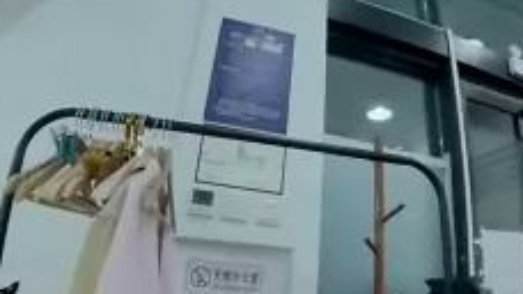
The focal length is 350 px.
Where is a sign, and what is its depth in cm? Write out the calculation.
Location: (253, 58)
Opposite edges: (211, 69), (291, 82)
Size in pixels = √((291 - 211)² + (82 - 69)²) = 81 px
Physical size ≈ 30.2 cm
Distance from the camera = focal length · physical size / size in pixels = 350 · 30.2 / 81 = 130.5 cm
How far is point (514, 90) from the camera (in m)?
2.245
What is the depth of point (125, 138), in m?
0.698
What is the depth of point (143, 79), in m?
1.149
